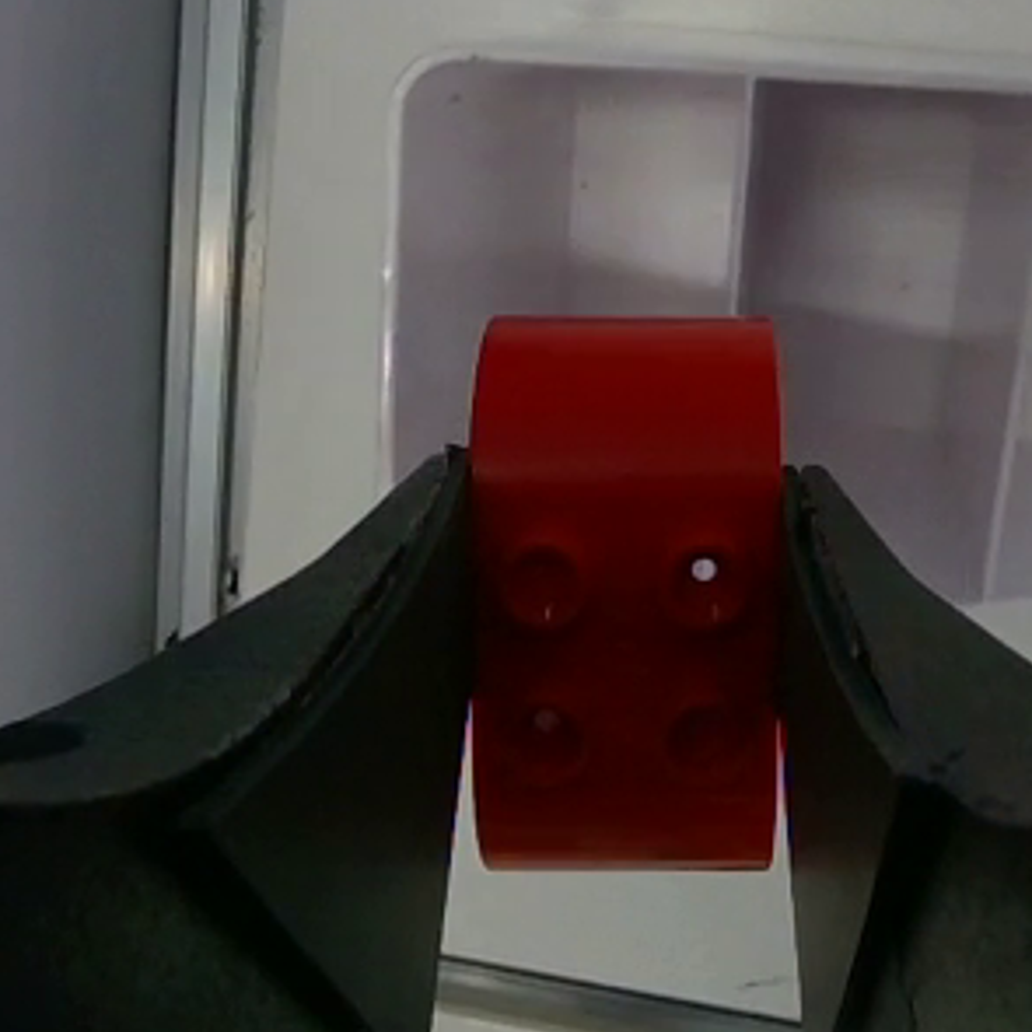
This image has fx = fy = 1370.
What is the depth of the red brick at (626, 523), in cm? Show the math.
Physical size ≈ 5.8 cm
Edge pixels: (626, 320), (626, 865)
Size in pixels = 865 - 320 = 545 px
Depth = focal length × physical size / size in pixels = 1370 × 5.8 / 545 = 14.6 cm
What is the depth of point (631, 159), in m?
0.32
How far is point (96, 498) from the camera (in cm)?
36.1
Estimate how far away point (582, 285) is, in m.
0.33
